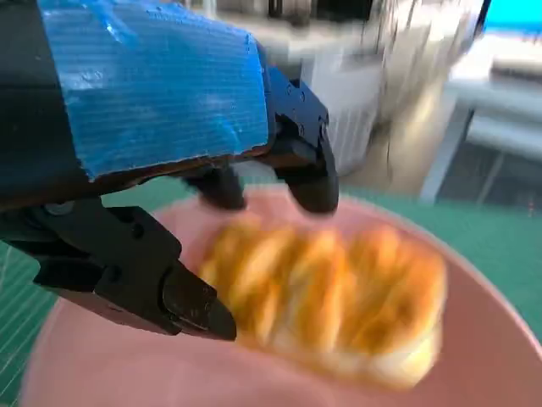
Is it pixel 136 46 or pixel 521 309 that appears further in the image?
pixel 521 309

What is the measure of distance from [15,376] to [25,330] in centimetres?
3.2

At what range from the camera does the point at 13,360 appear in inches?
7.96

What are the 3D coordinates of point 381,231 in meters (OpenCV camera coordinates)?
(0.075, 0.017, 0.222)

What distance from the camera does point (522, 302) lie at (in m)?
0.280

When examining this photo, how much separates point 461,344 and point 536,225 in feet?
0.977

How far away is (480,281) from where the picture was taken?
172 mm

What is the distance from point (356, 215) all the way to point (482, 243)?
197 mm

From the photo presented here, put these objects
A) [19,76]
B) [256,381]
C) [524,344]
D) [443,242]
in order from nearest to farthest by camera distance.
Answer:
[19,76] → [524,344] → [256,381] → [443,242]

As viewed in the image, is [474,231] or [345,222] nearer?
[345,222]

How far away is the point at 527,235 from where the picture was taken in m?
0.360

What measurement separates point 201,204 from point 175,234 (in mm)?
24

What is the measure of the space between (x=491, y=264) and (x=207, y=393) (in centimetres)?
28.2

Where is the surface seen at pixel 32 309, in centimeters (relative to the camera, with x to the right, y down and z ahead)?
(-16.7, 7.3, 23.1)

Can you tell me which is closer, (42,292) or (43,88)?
(43,88)

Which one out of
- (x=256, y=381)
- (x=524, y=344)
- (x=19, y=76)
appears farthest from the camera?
(x=256, y=381)

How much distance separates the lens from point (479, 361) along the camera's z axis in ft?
0.519

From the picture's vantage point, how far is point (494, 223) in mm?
372

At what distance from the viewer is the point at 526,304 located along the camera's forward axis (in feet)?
0.911

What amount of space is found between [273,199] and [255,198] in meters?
0.013

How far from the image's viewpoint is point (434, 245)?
0.199 m

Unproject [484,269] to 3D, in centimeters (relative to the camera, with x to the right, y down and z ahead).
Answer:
(20.2, 6.0, 31.0)

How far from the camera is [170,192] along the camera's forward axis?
14.30 inches
